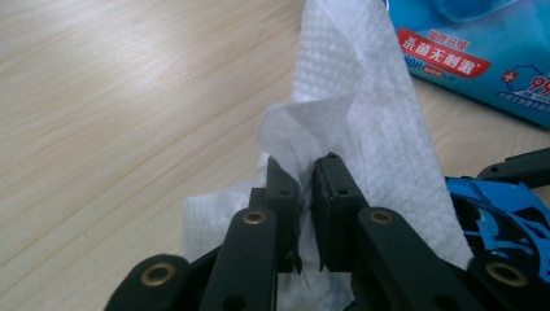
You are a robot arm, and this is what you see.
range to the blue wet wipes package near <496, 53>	0.171 m
